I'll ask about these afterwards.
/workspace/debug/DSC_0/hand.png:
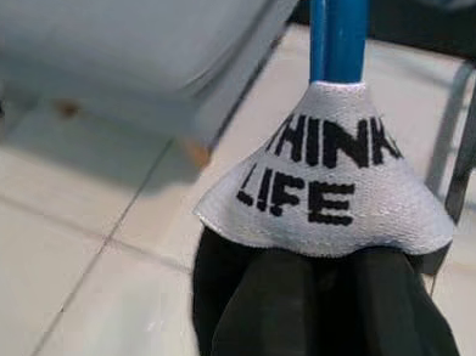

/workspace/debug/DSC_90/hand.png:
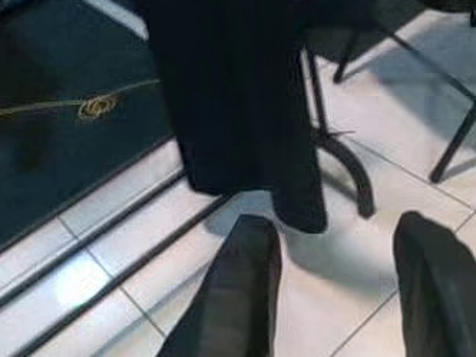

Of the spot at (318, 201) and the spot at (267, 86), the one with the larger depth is the spot at (318, 201).
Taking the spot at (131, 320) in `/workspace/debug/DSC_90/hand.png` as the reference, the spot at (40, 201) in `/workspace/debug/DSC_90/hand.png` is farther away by 21.6 cm.
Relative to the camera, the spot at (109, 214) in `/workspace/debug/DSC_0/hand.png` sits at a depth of 87.7 cm.
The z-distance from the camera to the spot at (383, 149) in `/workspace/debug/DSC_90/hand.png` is 115.8 cm.
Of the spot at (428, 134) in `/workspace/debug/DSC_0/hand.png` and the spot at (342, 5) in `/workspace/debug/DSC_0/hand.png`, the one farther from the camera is the spot at (428, 134) in `/workspace/debug/DSC_0/hand.png`.
